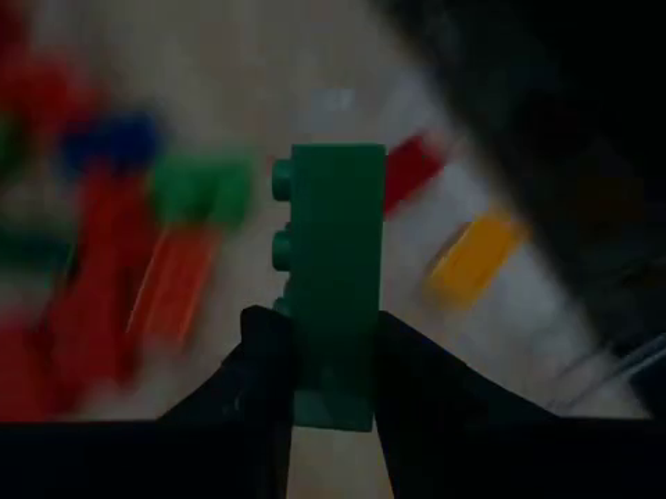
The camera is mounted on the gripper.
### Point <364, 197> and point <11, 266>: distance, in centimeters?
They're about 24.7 centimeters apart.

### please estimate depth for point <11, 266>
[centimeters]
Looks like 24.4 centimeters.

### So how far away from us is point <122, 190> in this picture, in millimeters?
It's roughly 274 millimeters from the lens.

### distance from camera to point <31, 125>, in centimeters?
About 28.2 centimeters.

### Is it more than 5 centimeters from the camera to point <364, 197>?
yes

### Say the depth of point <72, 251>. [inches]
The depth is 9.9 inches.

